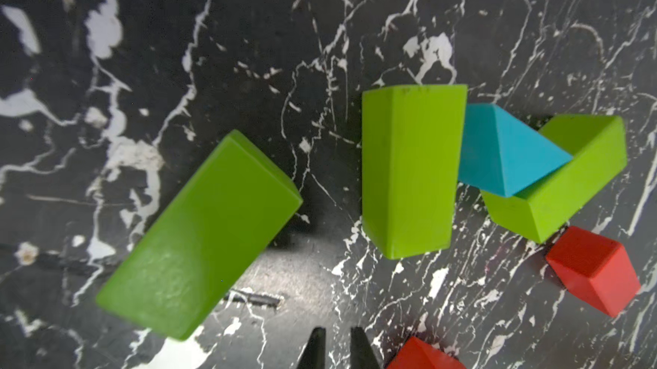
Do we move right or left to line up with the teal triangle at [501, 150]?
Looks like right.
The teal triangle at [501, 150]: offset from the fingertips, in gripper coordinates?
You'd move 6.2 cm right, 6.0 cm up and 3.2 cm forward.
